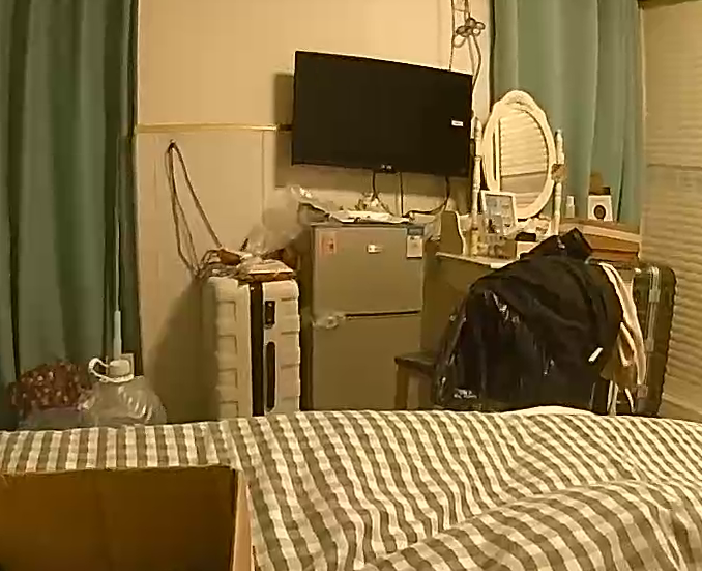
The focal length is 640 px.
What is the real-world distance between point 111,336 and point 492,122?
1.74 meters

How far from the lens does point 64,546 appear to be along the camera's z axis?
1.113ft

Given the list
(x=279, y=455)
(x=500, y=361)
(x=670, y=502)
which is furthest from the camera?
(x=500, y=361)

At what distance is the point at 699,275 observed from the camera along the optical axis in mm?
2580

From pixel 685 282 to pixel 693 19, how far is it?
1.25m

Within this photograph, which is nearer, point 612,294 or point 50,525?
point 50,525

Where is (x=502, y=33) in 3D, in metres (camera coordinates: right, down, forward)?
(0.662, -1.118, 2.592)

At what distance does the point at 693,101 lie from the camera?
257.0 centimetres

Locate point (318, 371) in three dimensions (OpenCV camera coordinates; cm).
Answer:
(-10.6, 27.9, 206.7)

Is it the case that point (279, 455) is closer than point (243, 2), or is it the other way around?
point (279, 455)

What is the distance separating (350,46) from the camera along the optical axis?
2401 millimetres

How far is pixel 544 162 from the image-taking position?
2.65 m

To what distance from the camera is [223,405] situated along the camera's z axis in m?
1.96

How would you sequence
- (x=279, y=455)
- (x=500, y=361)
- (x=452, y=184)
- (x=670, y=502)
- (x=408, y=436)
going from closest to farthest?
(x=670, y=502)
(x=279, y=455)
(x=408, y=436)
(x=500, y=361)
(x=452, y=184)

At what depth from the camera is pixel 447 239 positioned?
8.094ft

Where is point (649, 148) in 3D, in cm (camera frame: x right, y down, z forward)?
(145.4, -72.4, 285.6)

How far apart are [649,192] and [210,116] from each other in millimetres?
2047

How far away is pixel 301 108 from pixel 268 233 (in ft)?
1.60

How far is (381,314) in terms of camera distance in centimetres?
213.6

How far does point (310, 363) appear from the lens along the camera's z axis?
2070 millimetres

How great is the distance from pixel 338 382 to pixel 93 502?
5.822 feet

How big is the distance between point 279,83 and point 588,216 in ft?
4.84
